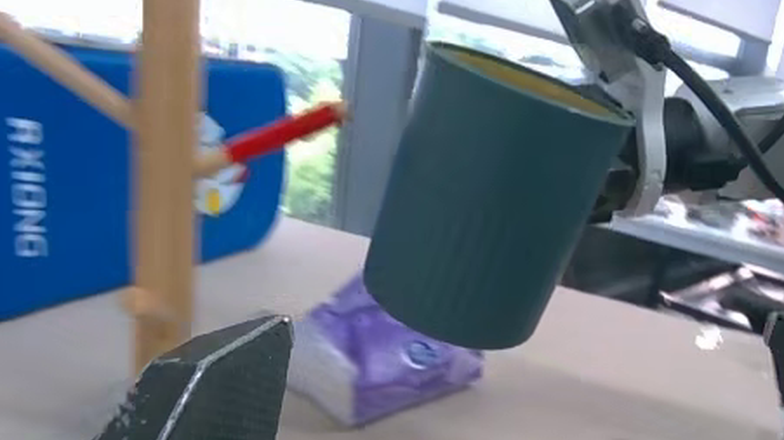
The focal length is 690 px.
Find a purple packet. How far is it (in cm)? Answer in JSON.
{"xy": [379, 366], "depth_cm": 39.7}
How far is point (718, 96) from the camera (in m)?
0.339
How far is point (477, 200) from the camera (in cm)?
25.3
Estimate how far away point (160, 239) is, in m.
0.245
